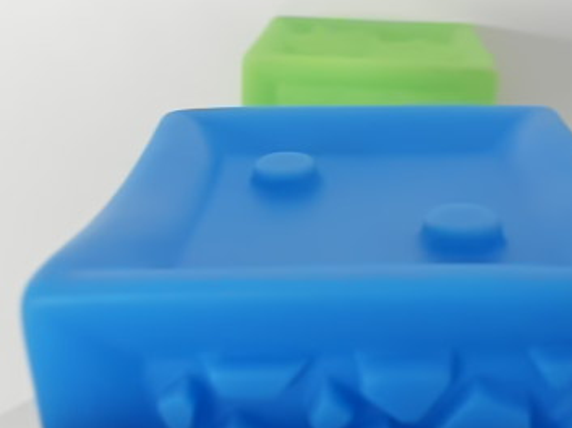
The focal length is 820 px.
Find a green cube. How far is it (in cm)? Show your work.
Position in the image: (307, 59)
Opposite edges: (245, 61), (493, 61)
Size in pixels = 493 - 245 = 248 px
Real size: about 5.2 cm
Depth = focal length * real size / size in pixels = 820 * 5.2 / 248 = 17.2 cm
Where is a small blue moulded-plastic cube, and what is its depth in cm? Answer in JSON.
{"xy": [332, 308], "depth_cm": 6.8}
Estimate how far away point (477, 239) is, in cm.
7.7
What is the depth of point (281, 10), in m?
0.217
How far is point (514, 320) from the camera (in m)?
0.069
